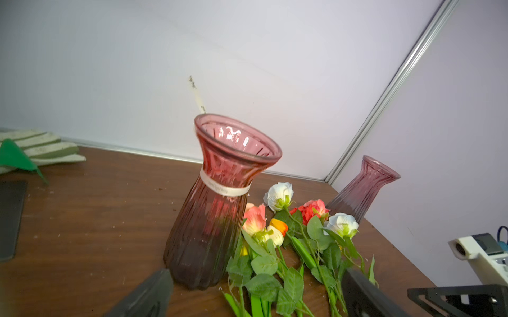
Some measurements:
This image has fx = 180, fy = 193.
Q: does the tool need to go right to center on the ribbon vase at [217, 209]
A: No
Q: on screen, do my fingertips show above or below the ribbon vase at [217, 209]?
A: Below
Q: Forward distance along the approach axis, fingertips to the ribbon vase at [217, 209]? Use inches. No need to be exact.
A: 4
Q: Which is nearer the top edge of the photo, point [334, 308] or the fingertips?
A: The fingertips
